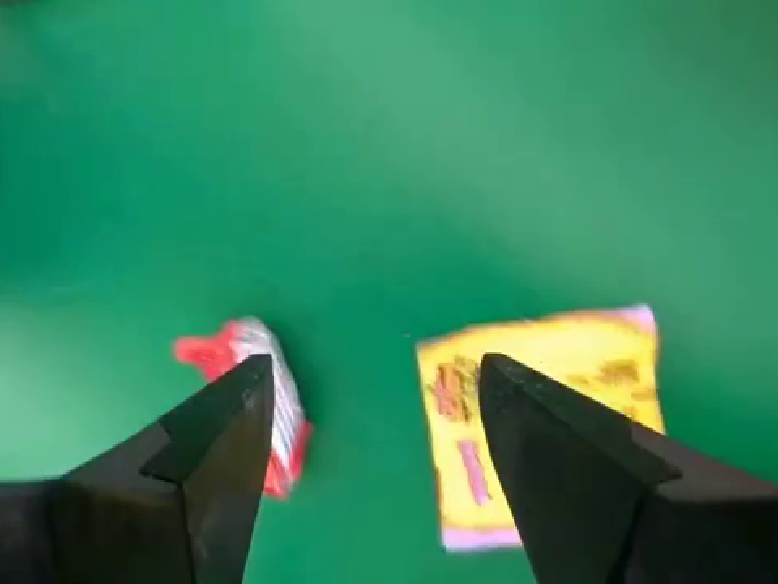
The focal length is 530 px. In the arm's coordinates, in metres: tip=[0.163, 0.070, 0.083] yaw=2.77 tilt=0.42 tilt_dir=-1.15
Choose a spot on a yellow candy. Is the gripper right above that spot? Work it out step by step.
Yellow candy: at (572, 351)
Spot straight below the gripper: (431, 323)
Offset right in the image ≈ 0.048 m
Offset up in the image ≈ -0.007 m
Image right, in the arm's axes = (cos(yaw), sin(yaw)) = (cos(2.77), sin(2.77)) = (-0.932, 0.363)
Image up, in the arm's axes = (-sin(yaw), cos(yaw)) = (-0.363, -0.932)
Move = offset right · image right + offset up · image up = 0.048 · (-0.932, 0.363) + (-0.007) · (-0.363, -0.932) = (-0.042, 0.024) m
Target = tip + move = (0.163, 0.070) + (-0.042, 0.024) = (0.121, 0.094) m
Distance to move = √((-0.042)² + 0.024²) = 0.048 m
Lined up (within 0.02 m)? 0.048 ≥ 0.02, so no
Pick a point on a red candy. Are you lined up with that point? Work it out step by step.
Red candy: at (286, 417)
Spot straight below the gripper: (431, 323)
Offset right in the image ≈ -0.050 m
Offset up in the image ≈ -0.034 m
Image right, in the arm's axes = (cos(yaw), sin(yaw)) = (cos(2.77), sin(2.77)) = (-0.932, 0.363)
Image up, in the arm's axes = (-sin(yaw), cos(yaw)) = (-0.363, -0.932)
Move = offset right · image right + offset up · image up = -0.050 · (-0.932, 0.363) + (-0.034) · (-0.363, -0.932) = (0.059, 0.014) m
Target = tip + move = (0.163, 0.070) + (0.059, 0.014) = (0.222, 0.084) m
Distance to move = √(0.059² + 0.014²) = 0.061 m
Lined up (within 0.02 m)? 0.061 ≥ 0.02, so no
